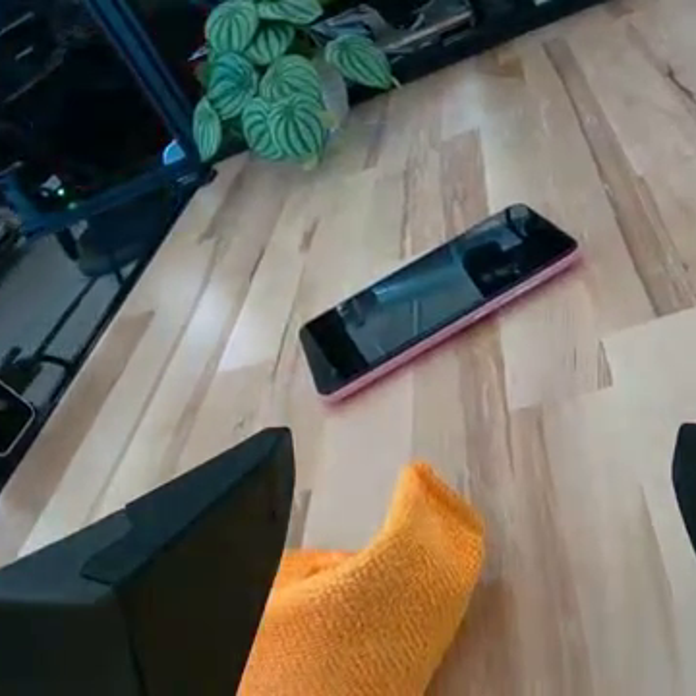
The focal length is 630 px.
**To point my fingers straight at the orange cloth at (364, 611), up or down in my image? Reply in plain English.**
Nudge it down.

**Teleop check — nudging the hand 0.2 m forward, would it still be short of the phone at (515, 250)? (Y/N)**
Y

**Along the gripper's pointing direction, how far is the fingertip plane from the orange cloth? A rough figure will do. Reply in plain English.**
About 0.05 m along the axis.

**left/right distance from the fingertips to the phone
A rough figure will do. Reply in plain English.**
Close to 0.04 m to the right.

**Where does the orange cloth sit, left or right, with respect to the gripper? Reply in plain English.**
Going by the photo, left.

